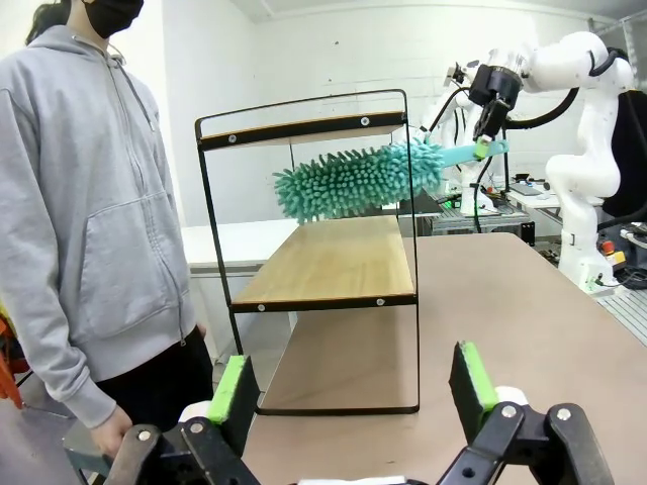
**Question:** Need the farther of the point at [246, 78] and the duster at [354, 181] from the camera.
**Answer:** the point at [246, 78]

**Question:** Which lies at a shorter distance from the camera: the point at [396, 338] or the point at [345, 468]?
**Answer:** the point at [345, 468]

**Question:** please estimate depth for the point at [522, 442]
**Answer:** 80 millimeters

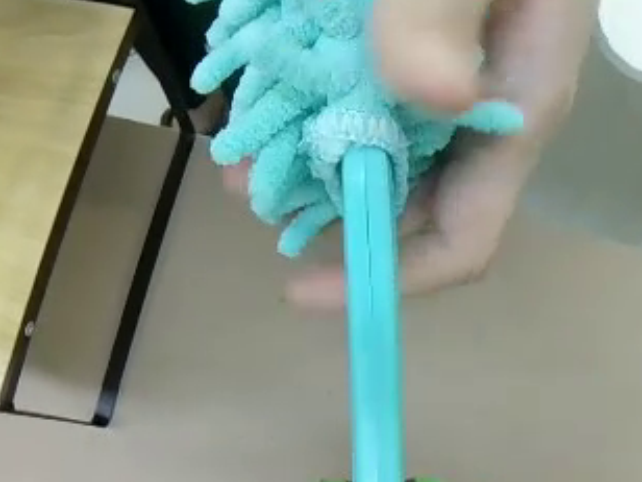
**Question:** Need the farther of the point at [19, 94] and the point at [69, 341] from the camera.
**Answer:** the point at [69, 341]

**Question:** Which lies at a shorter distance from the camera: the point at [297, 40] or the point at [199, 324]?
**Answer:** the point at [297, 40]

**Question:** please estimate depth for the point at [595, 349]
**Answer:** 473 millimeters

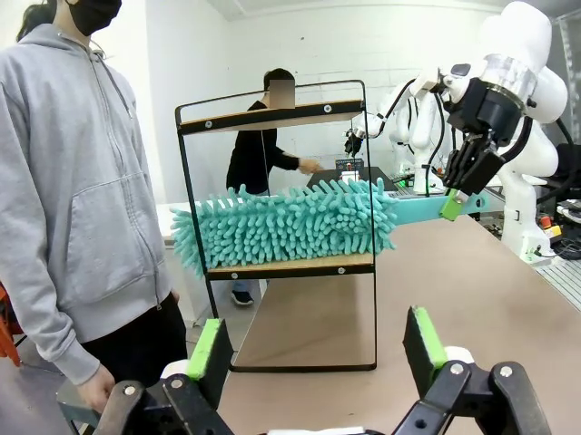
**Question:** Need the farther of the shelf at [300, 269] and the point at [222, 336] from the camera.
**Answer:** the shelf at [300, 269]

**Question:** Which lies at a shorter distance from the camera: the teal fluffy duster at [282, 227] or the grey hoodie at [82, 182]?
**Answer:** the teal fluffy duster

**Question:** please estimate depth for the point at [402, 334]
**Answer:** 471 millimeters

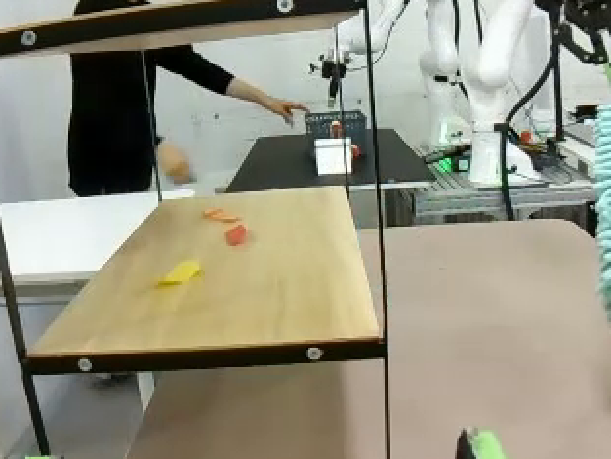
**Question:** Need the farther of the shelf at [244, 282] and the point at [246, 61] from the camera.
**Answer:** the point at [246, 61]

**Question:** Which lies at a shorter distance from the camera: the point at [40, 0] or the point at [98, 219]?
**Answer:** the point at [98, 219]

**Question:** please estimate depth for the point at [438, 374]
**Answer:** 665 millimeters

